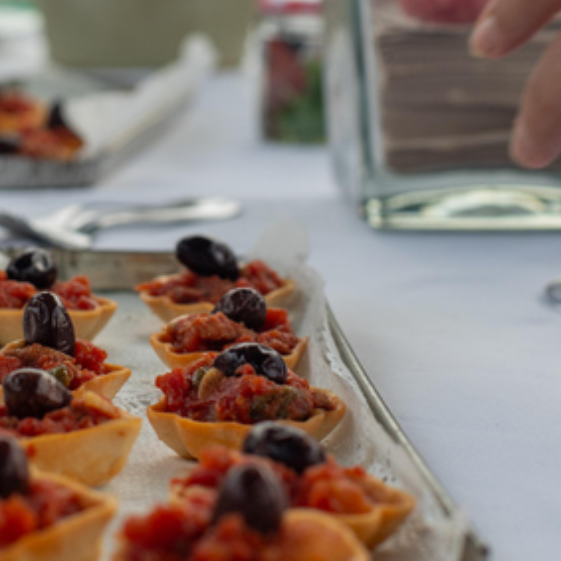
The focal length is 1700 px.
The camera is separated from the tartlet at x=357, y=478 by 510 mm.
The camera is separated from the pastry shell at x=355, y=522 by 491 mm.
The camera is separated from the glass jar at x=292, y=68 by 1035 mm.
